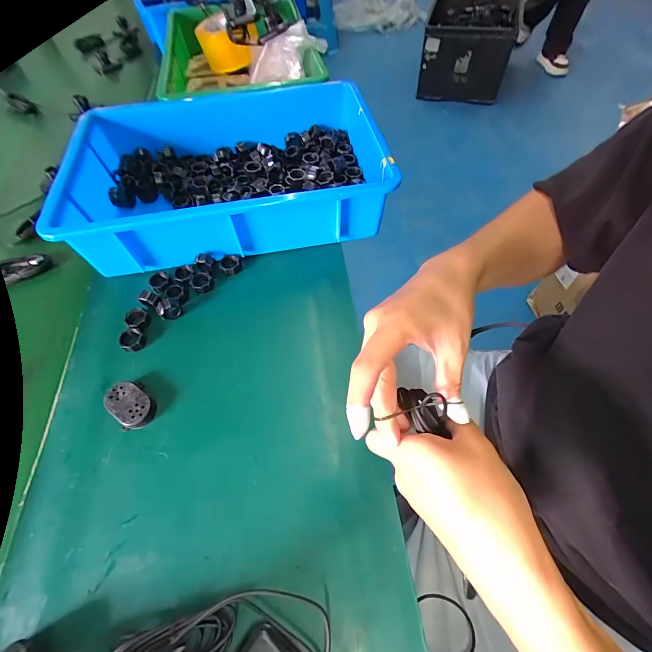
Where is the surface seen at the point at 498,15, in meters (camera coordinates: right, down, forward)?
(0.945, -1.700, 1.778)

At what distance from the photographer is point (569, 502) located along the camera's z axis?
30.1 cm

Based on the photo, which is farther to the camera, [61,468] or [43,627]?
[61,468]

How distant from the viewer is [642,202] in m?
0.255

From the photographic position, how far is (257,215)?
378mm

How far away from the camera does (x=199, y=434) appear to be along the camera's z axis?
325 mm

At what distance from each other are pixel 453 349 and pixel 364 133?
1.654 ft

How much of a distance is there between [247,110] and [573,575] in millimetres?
721

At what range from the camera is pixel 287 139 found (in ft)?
1.819

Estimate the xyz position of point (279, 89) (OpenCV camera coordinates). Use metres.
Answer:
(-0.071, -0.362, 0.497)

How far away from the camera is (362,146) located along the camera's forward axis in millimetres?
602

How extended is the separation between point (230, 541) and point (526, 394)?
329 mm

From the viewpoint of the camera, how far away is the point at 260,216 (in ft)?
1.246

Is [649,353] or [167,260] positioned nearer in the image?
[649,353]

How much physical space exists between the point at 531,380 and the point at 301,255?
0.321 meters

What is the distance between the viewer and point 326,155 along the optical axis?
1.662 feet

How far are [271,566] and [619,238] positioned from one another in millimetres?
401

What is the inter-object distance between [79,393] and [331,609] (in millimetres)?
323

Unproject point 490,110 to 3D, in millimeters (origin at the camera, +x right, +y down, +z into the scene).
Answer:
(986, -1293, 1944)

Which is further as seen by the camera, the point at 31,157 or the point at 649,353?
the point at 31,157

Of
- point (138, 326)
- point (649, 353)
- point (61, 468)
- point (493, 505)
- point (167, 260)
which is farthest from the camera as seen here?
point (167, 260)

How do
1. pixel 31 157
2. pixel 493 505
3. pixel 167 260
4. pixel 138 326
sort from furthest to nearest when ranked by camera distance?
1. pixel 31 157
2. pixel 167 260
3. pixel 138 326
4. pixel 493 505

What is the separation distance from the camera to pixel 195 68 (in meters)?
0.652
